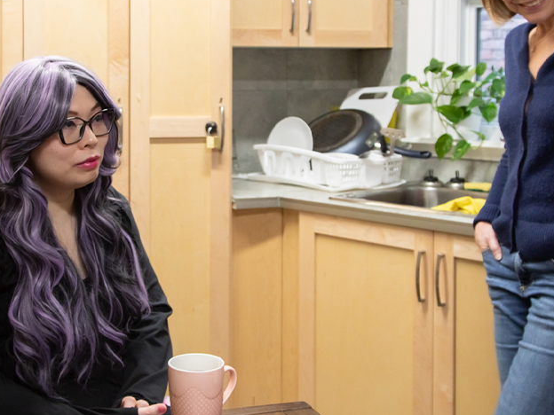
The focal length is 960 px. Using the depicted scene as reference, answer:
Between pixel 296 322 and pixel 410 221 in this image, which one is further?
pixel 296 322

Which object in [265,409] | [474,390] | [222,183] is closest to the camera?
[265,409]

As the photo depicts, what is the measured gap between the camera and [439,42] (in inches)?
127

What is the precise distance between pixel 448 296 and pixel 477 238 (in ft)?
1.21

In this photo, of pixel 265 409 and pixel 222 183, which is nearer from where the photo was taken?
pixel 265 409

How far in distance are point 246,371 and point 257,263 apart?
34 centimetres

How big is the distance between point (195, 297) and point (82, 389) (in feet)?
3.84

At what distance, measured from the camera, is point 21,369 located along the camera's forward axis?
5.33ft

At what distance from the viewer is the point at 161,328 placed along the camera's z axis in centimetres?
182

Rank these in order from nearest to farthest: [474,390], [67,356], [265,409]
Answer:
[265,409], [67,356], [474,390]

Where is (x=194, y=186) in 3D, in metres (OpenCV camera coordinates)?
(-0.24, -0.06, 2.80)

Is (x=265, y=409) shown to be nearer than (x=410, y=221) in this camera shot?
Yes

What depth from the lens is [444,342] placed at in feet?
7.98

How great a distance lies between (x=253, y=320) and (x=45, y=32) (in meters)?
1.04

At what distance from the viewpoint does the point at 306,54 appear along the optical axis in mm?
3484

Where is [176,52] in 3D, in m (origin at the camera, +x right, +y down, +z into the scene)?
(-0.28, -0.44, 2.75)

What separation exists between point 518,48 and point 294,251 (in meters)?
1.14

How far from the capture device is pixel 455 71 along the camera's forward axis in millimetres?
3049

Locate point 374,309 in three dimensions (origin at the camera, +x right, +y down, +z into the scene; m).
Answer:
(0.27, 0.28, 2.66)

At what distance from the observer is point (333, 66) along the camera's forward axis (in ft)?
11.6

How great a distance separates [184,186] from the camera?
2789mm

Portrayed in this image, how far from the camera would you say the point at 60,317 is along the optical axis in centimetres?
163

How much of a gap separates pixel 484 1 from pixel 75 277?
1.02 metres
